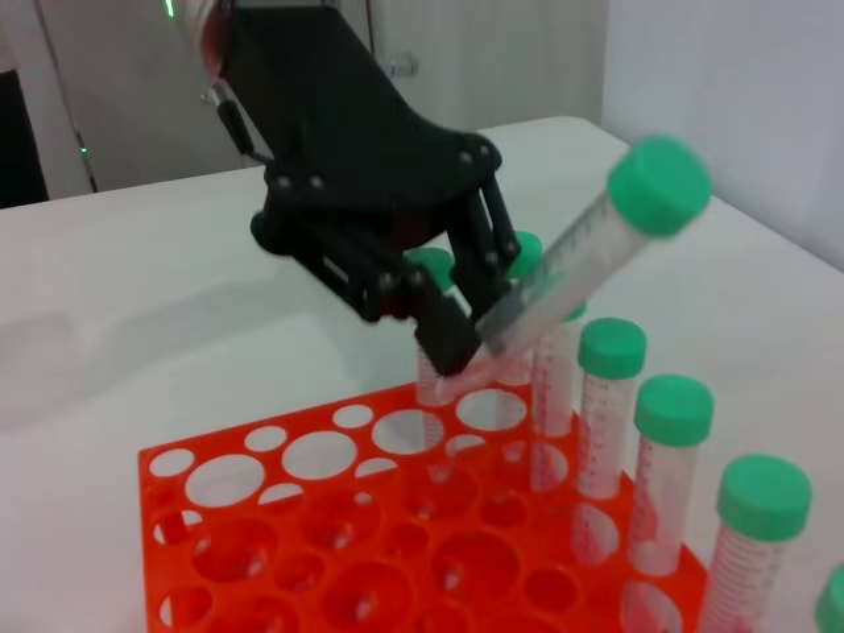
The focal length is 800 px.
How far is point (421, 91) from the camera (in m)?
1.467
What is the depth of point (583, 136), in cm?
77.1
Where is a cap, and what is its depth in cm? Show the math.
Pixel: (766, 493)
Edge pixels: (754, 539), (774, 457)
Apparent size = sqrt((774 - 754)^2 + (539 - 457)^2) = 84 px
Actual size: about 2.2 cm
Distance from the camera = focal length * actual size / apparent size = 800 * 2.2 / 84 = 21.0 cm
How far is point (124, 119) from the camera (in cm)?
166.4
